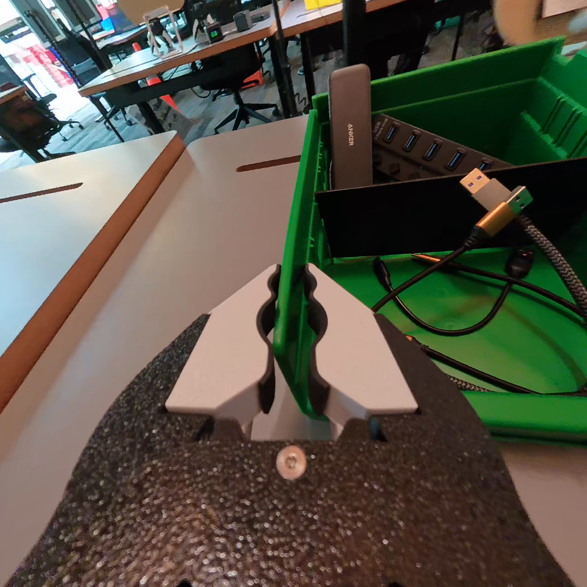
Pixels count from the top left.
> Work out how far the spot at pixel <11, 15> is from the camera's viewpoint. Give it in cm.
331.8
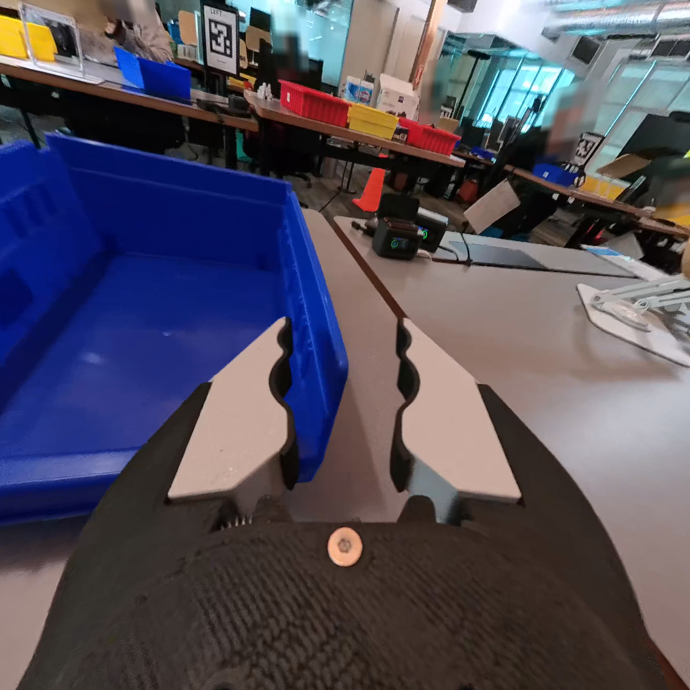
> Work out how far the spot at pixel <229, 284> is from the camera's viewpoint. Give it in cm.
32.6
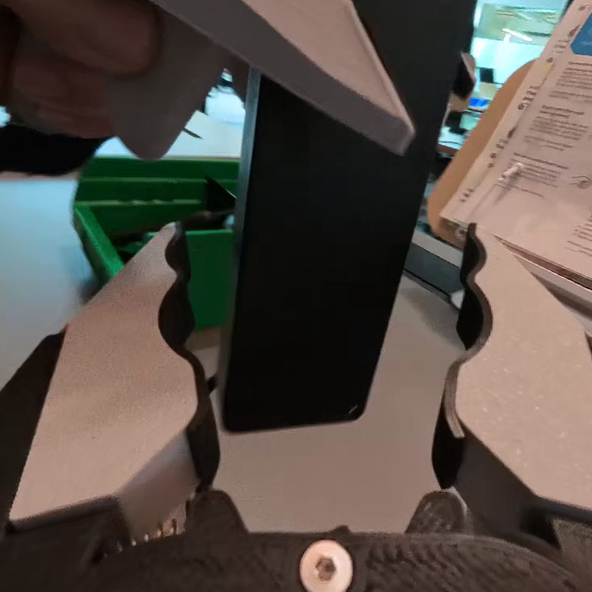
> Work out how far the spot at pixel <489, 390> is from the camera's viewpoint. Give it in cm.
7.5
